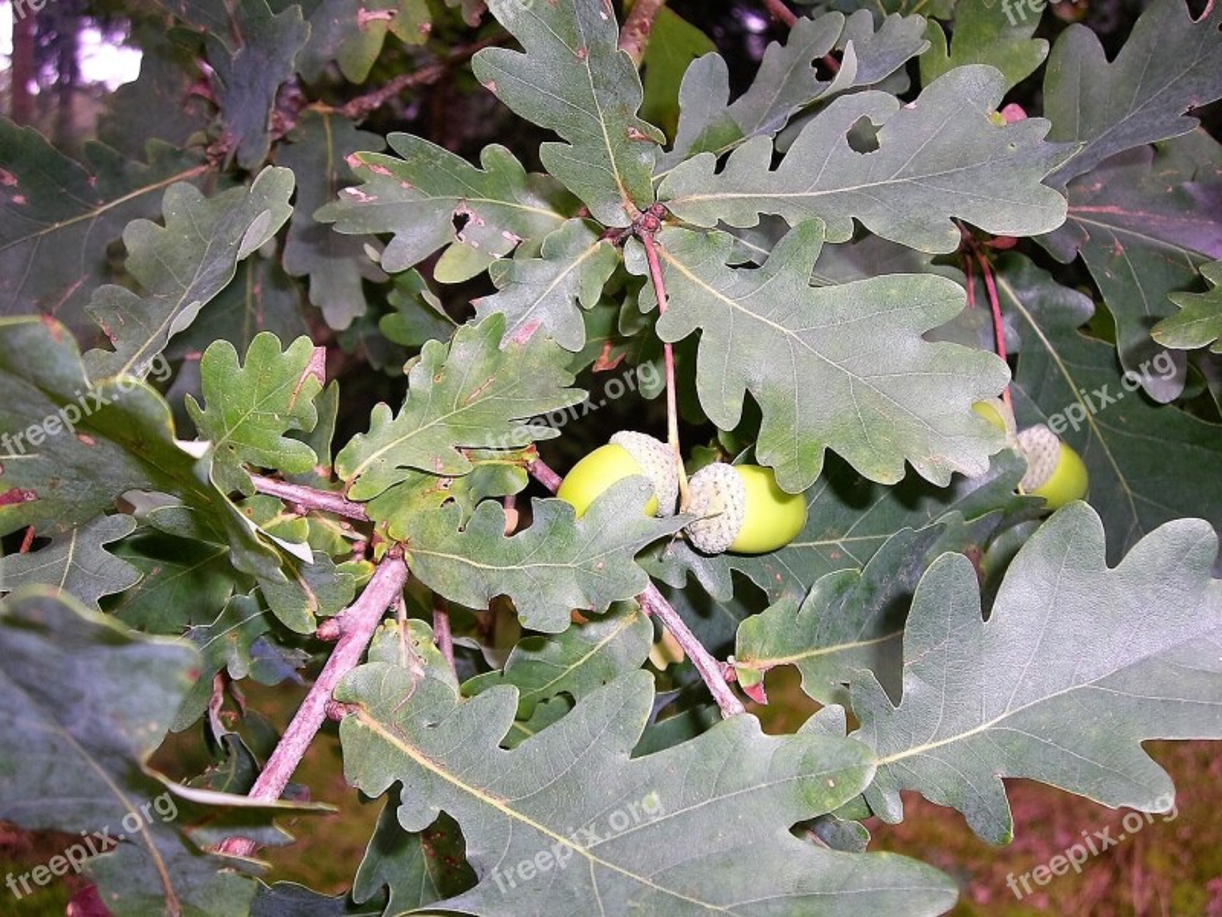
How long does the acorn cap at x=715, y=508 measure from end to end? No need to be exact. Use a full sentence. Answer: Taking its longest dimension, the acorn cap at x=715, y=508 measures about 0.02 m.
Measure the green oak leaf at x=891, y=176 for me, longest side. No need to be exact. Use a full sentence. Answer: The true length of the green oak leaf at x=891, y=176, not its pixel size, is 0.08 m.
